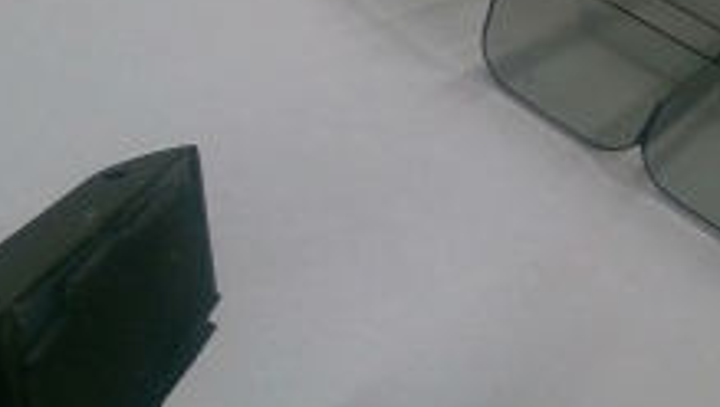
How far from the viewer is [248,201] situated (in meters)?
0.174

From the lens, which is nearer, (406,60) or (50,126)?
(50,126)

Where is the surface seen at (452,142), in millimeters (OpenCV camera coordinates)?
(27, -17, 201)

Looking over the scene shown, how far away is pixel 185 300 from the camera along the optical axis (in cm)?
8.6

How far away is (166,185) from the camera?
0.084m

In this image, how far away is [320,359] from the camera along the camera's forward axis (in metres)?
0.146

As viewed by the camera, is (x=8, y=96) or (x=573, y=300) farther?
(x=8, y=96)

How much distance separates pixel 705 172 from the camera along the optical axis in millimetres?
186

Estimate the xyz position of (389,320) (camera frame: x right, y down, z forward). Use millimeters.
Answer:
(7, 25, 154)

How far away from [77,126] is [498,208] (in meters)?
0.106

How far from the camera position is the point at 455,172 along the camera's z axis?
0.192 m

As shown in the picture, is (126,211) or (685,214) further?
(685,214)

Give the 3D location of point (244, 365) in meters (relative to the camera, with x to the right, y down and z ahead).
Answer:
(-0.021, 0.031, 0.143)

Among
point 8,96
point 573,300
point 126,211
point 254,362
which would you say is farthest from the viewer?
point 8,96

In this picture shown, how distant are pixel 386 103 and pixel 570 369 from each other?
96 millimetres

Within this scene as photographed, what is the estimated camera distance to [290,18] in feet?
0.773

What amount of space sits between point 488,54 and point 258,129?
77 mm

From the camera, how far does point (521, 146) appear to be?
204mm

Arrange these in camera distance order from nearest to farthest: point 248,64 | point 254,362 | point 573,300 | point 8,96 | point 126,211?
point 126,211, point 254,362, point 573,300, point 8,96, point 248,64

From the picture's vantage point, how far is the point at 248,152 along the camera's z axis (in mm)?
186

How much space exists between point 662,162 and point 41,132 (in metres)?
0.160

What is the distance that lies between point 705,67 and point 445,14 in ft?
0.354

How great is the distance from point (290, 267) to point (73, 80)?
3.26 inches
